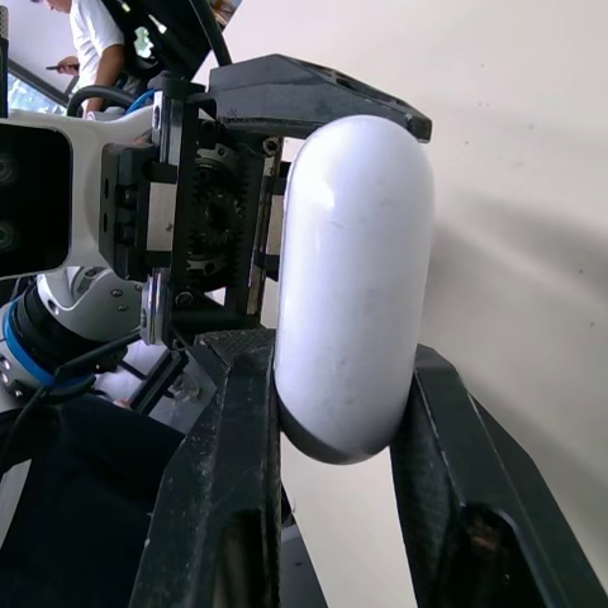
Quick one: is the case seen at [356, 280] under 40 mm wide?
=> yes
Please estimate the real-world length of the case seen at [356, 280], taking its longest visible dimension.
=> 50 mm
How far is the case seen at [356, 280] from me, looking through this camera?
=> 65 mm
